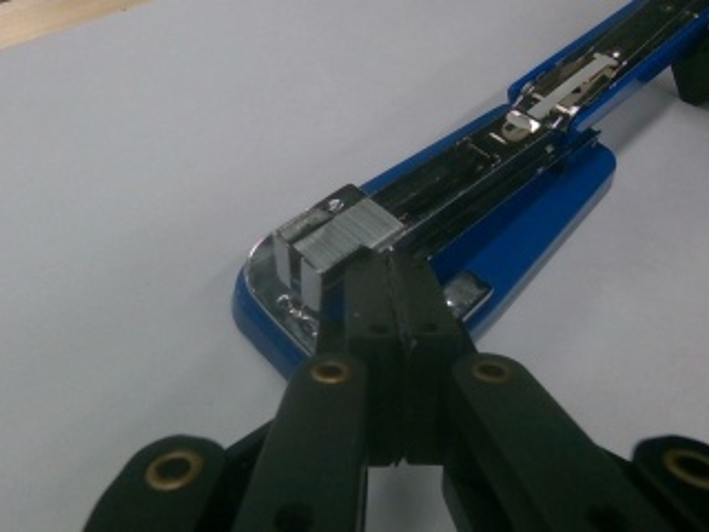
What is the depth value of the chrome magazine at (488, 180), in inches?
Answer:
Approximately 5.0 inches.
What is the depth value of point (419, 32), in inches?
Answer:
Approximately 9.2 inches.
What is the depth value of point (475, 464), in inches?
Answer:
Approximately 2.6 inches.
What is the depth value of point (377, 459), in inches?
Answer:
Approximately 3.0 inches.
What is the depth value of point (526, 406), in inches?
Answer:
Approximately 2.5 inches.
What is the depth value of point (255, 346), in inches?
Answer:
Approximately 4.9 inches.
